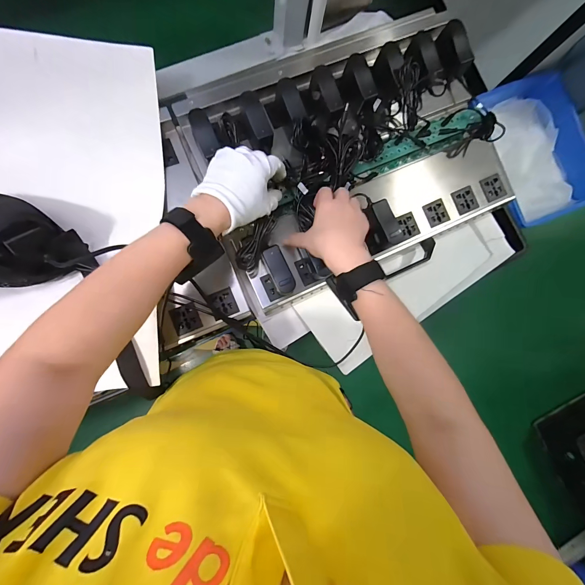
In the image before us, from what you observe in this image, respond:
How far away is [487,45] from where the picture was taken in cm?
120.1

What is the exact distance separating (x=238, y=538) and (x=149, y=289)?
204mm

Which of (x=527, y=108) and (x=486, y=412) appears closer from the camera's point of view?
(x=527, y=108)

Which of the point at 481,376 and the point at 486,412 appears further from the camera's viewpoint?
the point at 481,376

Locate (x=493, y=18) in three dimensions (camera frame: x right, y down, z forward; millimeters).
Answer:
(780, -1061, 1135)

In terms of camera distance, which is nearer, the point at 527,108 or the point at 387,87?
the point at 387,87

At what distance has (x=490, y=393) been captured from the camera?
1.65 m

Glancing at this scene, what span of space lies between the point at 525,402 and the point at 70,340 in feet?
6.46

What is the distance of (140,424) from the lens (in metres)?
0.21

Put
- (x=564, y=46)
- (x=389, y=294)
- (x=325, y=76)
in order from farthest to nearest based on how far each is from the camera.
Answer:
1. (x=564, y=46)
2. (x=325, y=76)
3. (x=389, y=294)

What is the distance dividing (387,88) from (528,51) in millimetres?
1145

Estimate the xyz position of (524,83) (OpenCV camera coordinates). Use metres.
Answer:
(0.940, -0.850, 1.189)

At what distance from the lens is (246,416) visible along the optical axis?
0.22 m

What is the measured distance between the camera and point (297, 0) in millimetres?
494

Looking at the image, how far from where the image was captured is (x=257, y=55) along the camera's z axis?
1.783 ft

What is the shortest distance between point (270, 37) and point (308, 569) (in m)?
0.72

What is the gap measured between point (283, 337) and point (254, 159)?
28.5 centimetres

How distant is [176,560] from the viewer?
0.13 meters

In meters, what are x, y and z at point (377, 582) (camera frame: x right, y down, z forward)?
(0.041, 0.141, 0.142)

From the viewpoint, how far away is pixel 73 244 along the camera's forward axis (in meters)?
0.37

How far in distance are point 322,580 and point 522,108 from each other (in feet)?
5.48

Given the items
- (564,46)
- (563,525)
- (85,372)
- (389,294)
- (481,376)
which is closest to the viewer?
(85,372)

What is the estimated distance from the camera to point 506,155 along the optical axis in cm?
126.0
